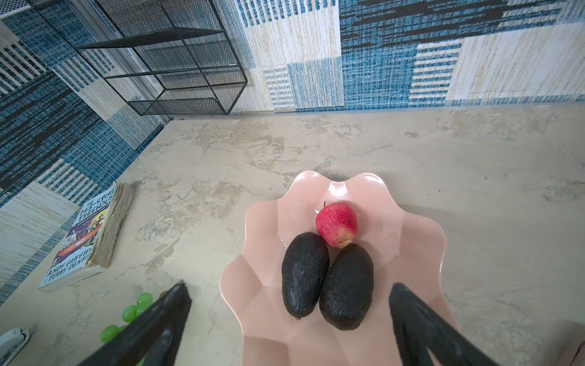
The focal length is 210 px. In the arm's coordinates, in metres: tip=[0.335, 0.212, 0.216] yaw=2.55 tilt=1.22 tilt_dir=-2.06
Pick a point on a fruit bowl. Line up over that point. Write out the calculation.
Fruit bowl: at (401, 238)
Going straight down, the gripper lands at: (331, 346)
Error right in the image ≈ 0.102 m
Error up in the image ≈ 0.096 m
Image right, in the arm's axes = (cos(yaw), sin(yaw)) = (cos(2.55), sin(2.55)) = (-0.830, 0.558)
Image up, in the arm's axes = (-sin(yaw), cos(yaw)) = (-0.558, -0.830)
Move = error right × image right + error up × image up = 0.102 × (-0.830, 0.558) + 0.096 × (-0.558, -0.830) = (-0.138, -0.023) m
New position = tip + move = (0.335, 0.212) + (-0.138, -0.023) = (0.197, 0.189) m
Distance to move = √((-0.138)² + (-0.023)²) = 0.140 m
Already lined up (within 0.02 m)? 0.140 ≥ 0.02, so no
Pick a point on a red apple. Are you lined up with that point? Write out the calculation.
Red apple: at (336, 220)
Going straight down, the gripper lands at: (331, 346)
Error right in the image ≈ 0.028 m
Error up in the image ≈ 0.115 m
Image right, in the arm's axes = (cos(yaw), sin(yaw)) = (cos(2.55), sin(2.55)) = (-0.830, 0.558)
Image up, in the arm's axes = (-sin(yaw), cos(yaw)) = (-0.558, -0.830)
Move = error right × image right + error up × image up = 0.028 × (-0.830, 0.558) + 0.115 × (-0.558, -0.830) = (-0.087, -0.080) m
New position = tip + move = (0.335, 0.212) + (-0.087, -0.080) = (0.248, 0.132) m
Distance to move = √((-0.087)² + (-0.080)²) = 0.118 m
Lined up (within 0.02 m)? 0.118 ≥ 0.02, so no
